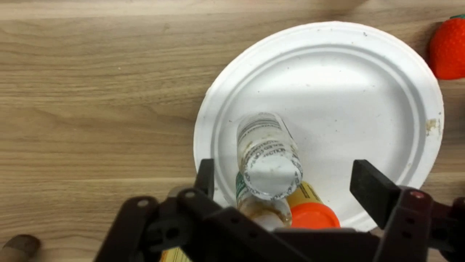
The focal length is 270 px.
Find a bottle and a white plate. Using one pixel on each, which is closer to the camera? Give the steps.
Bottle: pixel (269, 162), depth ~ 17.1 cm
White plate: pixel (331, 74), depth ~ 23.1 cm
Comparison: 17.1 < 23.1
Answer: bottle
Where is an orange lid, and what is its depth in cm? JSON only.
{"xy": [314, 215], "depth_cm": 22.3}
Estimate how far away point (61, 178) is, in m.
0.28
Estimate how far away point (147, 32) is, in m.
0.22
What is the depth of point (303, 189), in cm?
25.9
